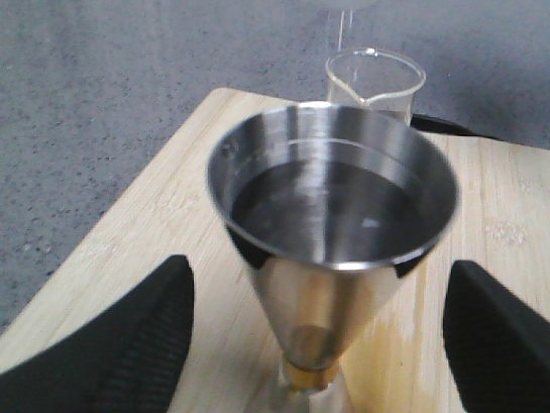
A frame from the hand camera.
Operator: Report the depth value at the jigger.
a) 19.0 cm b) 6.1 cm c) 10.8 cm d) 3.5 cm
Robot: c
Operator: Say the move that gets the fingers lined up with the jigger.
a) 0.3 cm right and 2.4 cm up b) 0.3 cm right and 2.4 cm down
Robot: a
